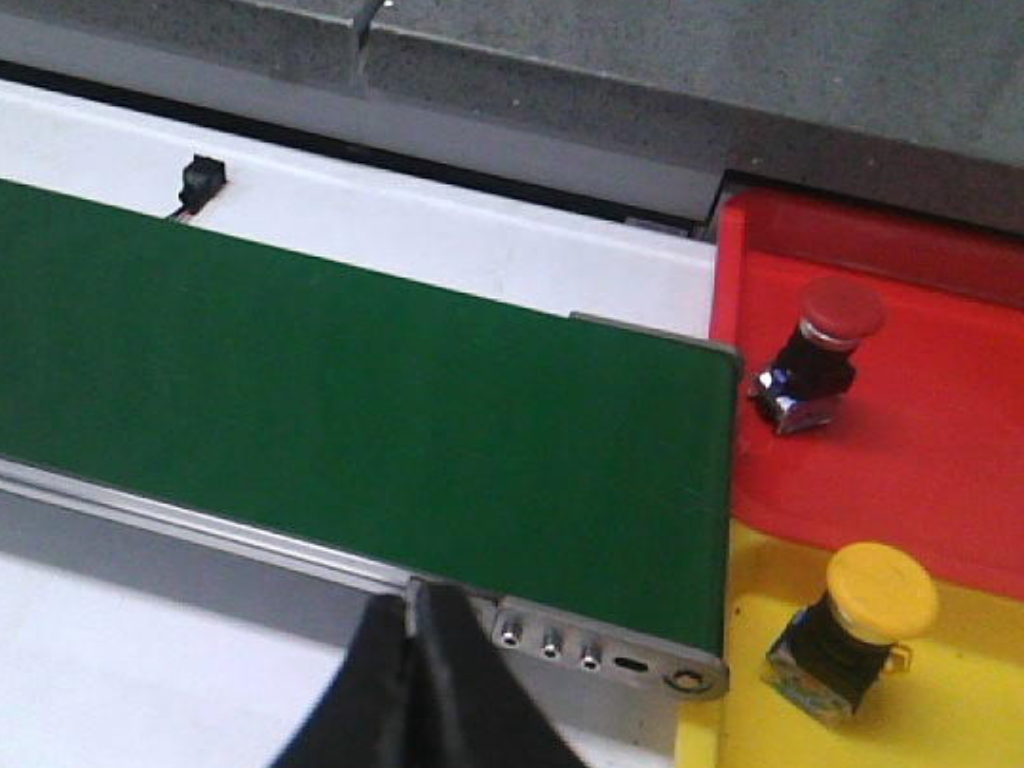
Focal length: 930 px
Prompt: How far does the red tray lie from the point of view of this shot?
a) 0.920 m
b) 0.471 m
Response: b)

Prompt: Determine the physical width of the yellow button near (x=882, y=592).
a) 0.149 m
b) 0.299 m
c) 0.074 m
d) 0.037 m
Response: d)

Prompt: How distant is the red tray near (x=916, y=468) from the red button near (x=840, y=307)?
a) 0.067 m
b) 0.103 m
Response: b)

